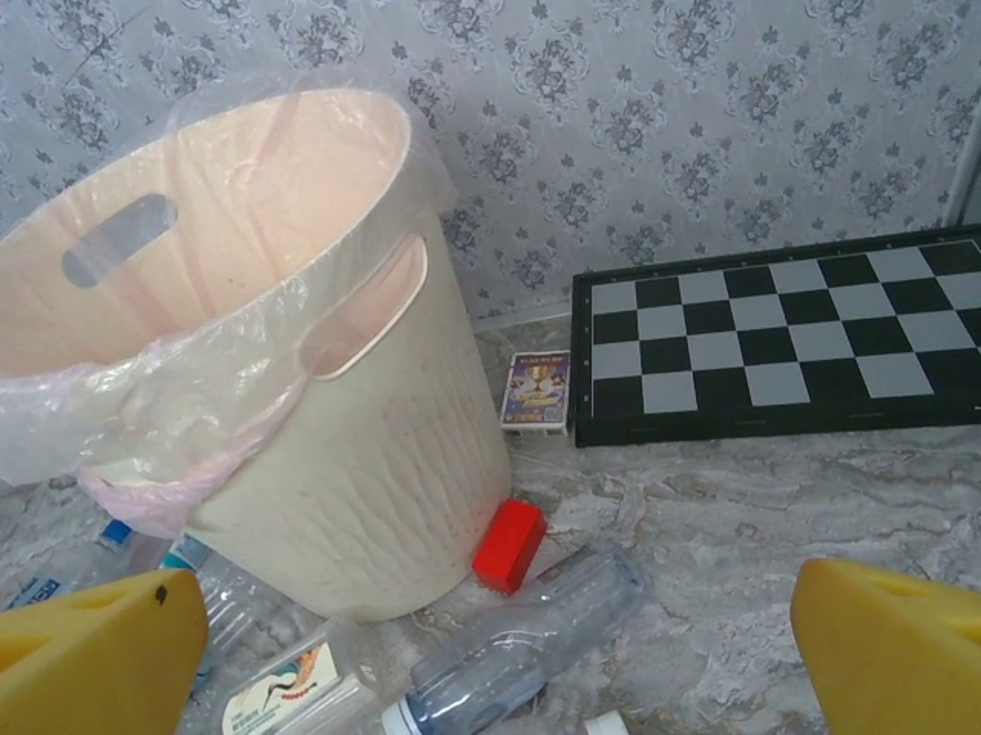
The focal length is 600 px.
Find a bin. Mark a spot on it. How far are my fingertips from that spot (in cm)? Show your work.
Where the fingertips would meet: pixel (499, 594), depth ≈ 9.3 cm
Bin: pixel (359, 498), depth ≈ 32.9 cm
Forward = object depth - fingertip depth = 32.9 - 9.3 = 23.6 cm
Right of the fingertips ≈ -7.4 cm
Down from the fingertips ≈ 3.6 cm
Straight-line distance = √(forward² + right² + down²) = √(23.6² + (-7.4)² + 3.6²) = 25.0 cm
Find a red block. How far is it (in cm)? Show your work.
Location: (515, 532)
Edges: (490, 586), (528, 504)
Apparent size = √((528 - 490)² + (586 - 504)²) = 90 px
True size ≈ 6.4 cm
Distance from the camera = focal length × true size / apparent size = 600 × 6.4 / 90 = 42.7 cm
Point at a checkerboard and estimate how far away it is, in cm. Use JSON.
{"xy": [843, 336], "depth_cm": 46.5}
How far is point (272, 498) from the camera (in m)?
0.30
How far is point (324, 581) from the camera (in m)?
0.38
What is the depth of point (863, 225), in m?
0.60
